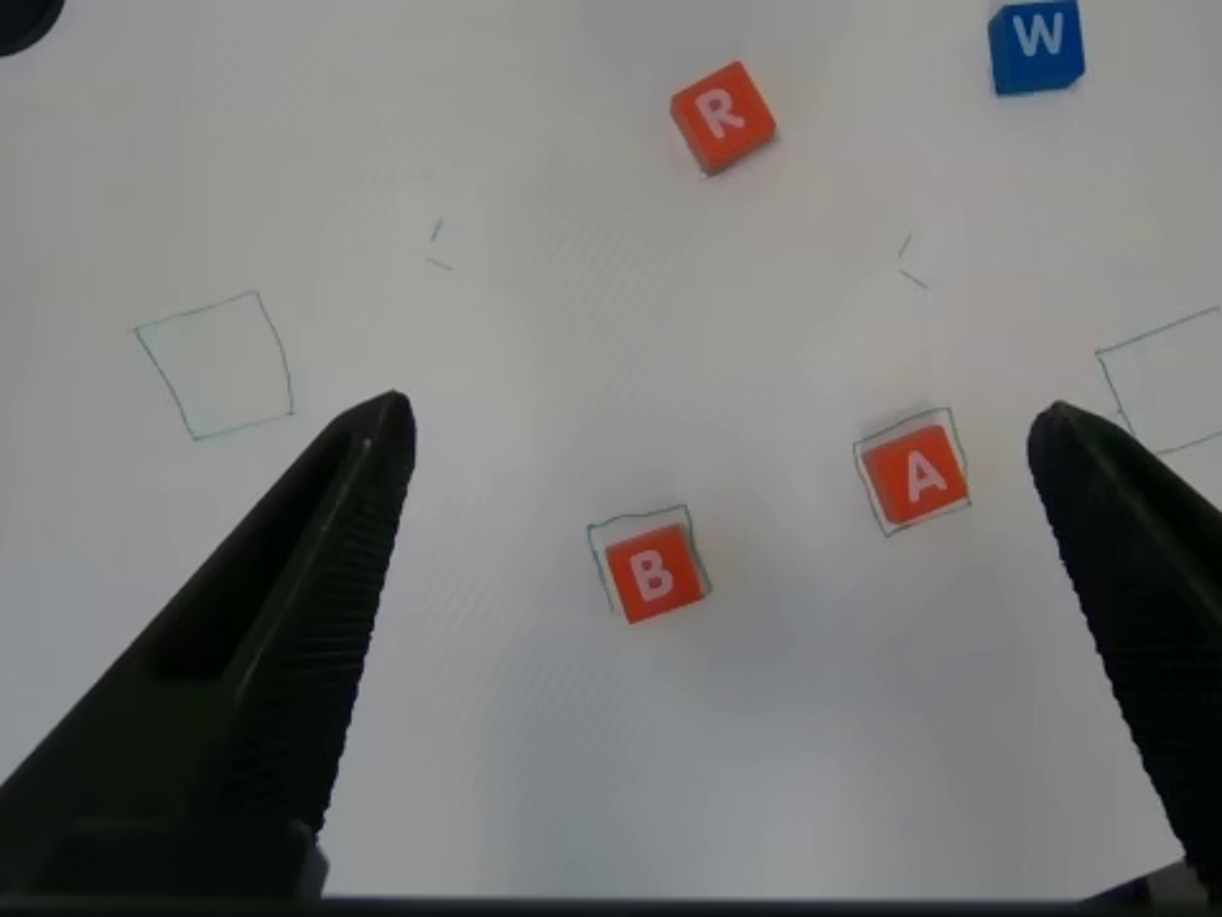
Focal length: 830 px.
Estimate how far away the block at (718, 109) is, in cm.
30.4
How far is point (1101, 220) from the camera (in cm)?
33.0
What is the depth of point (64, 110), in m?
0.31
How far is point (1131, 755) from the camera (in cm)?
32.7
